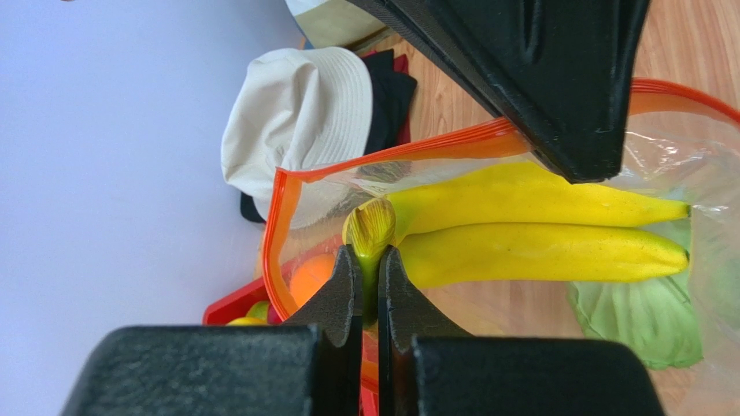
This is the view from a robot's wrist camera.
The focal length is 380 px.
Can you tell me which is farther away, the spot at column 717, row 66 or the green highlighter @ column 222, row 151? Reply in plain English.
I don't see a green highlighter.
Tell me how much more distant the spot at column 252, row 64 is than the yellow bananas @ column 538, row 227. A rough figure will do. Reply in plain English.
Relative to the yellow bananas @ column 538, row 227, the spot at column 252, row 64 is further back by 278 mm.
